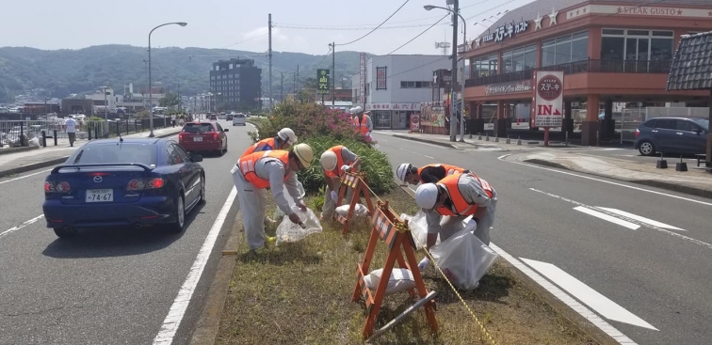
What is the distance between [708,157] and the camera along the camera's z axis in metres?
17.8

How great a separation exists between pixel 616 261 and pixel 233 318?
192 inches

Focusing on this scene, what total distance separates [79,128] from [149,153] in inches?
1361

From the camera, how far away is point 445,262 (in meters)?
5.98

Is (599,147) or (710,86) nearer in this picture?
(710,86)

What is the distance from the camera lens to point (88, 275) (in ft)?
22.2

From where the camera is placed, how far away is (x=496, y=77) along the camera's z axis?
4566cm

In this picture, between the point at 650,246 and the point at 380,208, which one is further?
the point at 650,246

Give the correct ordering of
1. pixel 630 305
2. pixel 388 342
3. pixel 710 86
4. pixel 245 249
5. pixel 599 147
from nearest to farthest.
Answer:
pixel 388 342, pixel 630 305, pixel 245 249, pixel 710 86, pixel 599 147

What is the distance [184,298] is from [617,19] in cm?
3351

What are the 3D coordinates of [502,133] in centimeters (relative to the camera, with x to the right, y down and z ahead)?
(1092, -288, 4734)

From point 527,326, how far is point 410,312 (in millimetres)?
1247

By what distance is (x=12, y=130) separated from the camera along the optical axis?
2889 cm

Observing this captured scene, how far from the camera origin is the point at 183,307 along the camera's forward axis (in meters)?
5.72

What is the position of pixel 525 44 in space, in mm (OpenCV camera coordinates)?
(11403, -8592, 42594)

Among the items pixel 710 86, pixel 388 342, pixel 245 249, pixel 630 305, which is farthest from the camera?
pixel 710 86

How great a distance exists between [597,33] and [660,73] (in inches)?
158

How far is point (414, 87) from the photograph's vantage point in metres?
72.2

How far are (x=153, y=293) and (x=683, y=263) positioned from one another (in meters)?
6.06

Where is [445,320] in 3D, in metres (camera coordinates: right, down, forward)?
(0.71, 1.16, 4.99)

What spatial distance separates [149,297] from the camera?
603 cm

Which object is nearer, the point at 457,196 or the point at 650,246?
the point at 457,196

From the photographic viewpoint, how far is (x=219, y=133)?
2575cm
